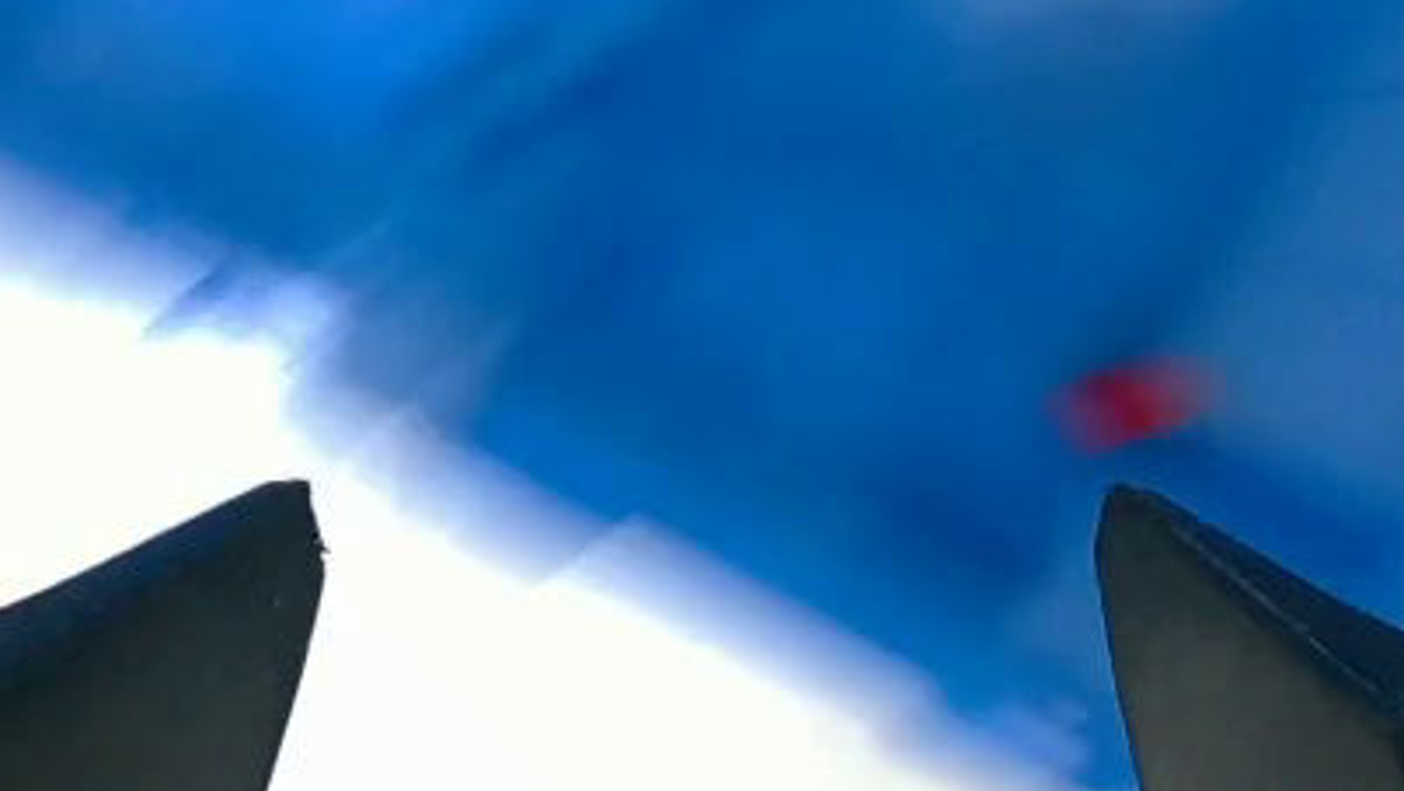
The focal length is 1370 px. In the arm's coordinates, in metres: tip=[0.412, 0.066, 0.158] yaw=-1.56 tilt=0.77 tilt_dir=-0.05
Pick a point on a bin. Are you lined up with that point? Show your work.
Bin: pixel (757, 43)
Where the gripper would land if lowered vertically: (698, 367)
Error right in the image ~ 0.013 m
Error up in the image ~ 0.067 m
Image right, in the arm's axes = (cos(yaw), sin(yaw)) = (cos(-1.56), sin(-1.56)) = (0.011, -1.000)
Image up, in the arm's axes = (-sin(yaw), cos(yaw)) = (1.000, 0.011)
Move = error right * image right + error up * image up = 0.013 * (0.011, -1.000) + 0.067 * (1.000, 0.011) = (0.067, -0.012) m
Target = tip + move = (0.412, 0.066) + (0.067, -0.012) = (0.479, 0.054) m
Length of the move = sqrt(0.067**2 + (-0.012)**2) = 0.068 m
Lined up (within 0.02 m)? 0.068 >= 0.02, so no
